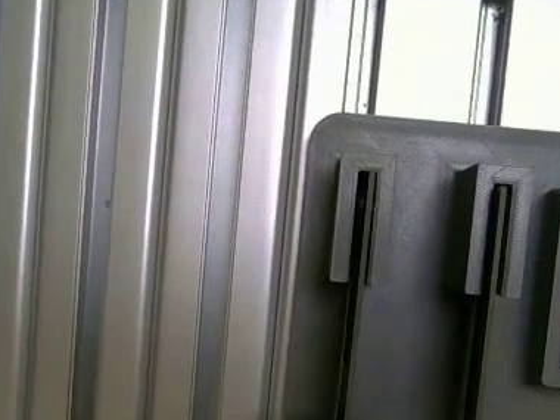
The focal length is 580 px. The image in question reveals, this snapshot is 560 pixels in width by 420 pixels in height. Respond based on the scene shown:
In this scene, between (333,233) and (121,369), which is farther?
(121,369)

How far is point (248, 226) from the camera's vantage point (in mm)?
186

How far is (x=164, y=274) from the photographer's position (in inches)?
7.37

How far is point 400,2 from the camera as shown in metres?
0.19

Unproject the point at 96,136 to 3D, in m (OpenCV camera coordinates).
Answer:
(-0.059, -0.023, 0.192)

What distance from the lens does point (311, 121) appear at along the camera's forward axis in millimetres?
186

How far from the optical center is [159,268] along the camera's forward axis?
7.40 inches

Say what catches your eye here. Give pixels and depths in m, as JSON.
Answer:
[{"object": "grey holder", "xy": [417, 372], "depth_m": 0.173}]

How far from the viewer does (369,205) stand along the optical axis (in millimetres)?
148

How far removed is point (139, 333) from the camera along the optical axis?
186 millimetres

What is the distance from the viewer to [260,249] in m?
0.19

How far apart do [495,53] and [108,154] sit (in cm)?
12.8

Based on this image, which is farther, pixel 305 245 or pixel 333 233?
pixel 305 245

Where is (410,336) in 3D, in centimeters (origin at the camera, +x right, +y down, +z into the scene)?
(4.0, 3.9, 17.4)

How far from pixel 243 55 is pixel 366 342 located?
0.10m

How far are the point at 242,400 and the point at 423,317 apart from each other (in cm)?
6.3

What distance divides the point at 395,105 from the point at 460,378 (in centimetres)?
8.7
